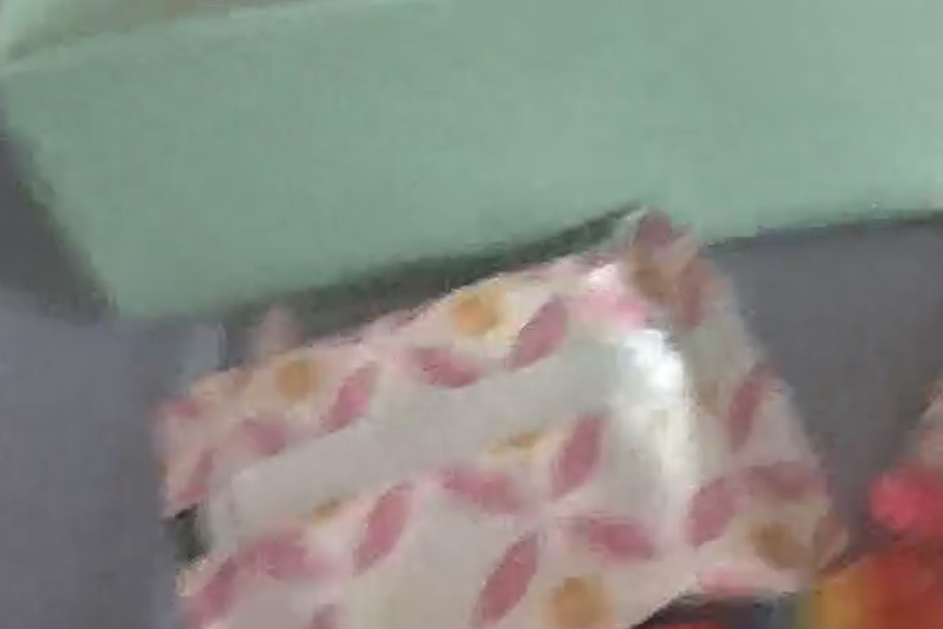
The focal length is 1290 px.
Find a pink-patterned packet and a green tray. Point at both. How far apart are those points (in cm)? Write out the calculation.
Pink-patterned packet: at (432, 501), depth ≈ 16.4 cm
Green tray: at (249, 80), depth ≈ 15.4 cm
Difference in the image plane ≈ 5.8 cm
Depth difference = 16.4 − 15.4 = 1.0 cm
Total distance = √(difference in the image plane² + depth difference²) = √(5.8² + 1.0²) = 5.9 cm
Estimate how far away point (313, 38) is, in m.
0.150
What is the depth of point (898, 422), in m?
0.180
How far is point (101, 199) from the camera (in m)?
0.167
